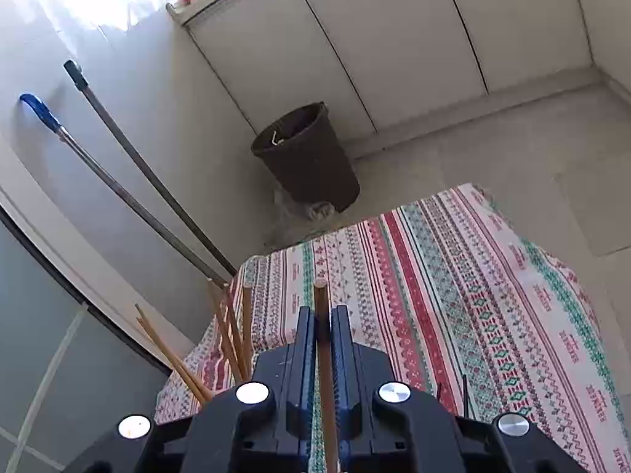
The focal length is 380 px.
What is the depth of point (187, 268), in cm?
85.9
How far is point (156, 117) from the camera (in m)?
0.90
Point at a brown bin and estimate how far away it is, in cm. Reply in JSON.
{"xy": [309, 159], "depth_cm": 104.8}
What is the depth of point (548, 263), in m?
0.40
